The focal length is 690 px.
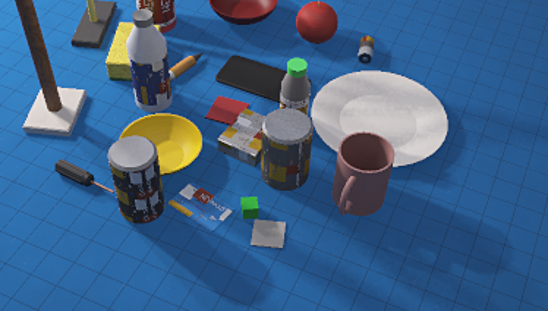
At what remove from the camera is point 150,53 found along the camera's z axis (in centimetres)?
108.0

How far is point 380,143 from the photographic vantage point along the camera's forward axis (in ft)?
3.327

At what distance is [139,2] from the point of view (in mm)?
1271

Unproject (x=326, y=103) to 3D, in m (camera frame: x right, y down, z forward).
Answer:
(0.088, -0.087, 1.176)

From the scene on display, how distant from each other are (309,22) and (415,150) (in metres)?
0.316

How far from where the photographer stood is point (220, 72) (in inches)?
48.36

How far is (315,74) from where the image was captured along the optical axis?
4.089 ft

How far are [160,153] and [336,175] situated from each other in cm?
28.6

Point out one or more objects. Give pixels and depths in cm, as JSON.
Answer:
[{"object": "bowl", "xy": [169, 140], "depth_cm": 111.8}, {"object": "tile", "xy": [226, 110], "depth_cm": 117.0}]

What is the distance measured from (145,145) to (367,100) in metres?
0.426

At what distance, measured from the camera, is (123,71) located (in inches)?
47.21

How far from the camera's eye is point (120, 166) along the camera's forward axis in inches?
36.26

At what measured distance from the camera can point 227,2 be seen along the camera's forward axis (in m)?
1.371

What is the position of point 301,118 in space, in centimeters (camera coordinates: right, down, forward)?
(3.9, -5.4, 101.0)
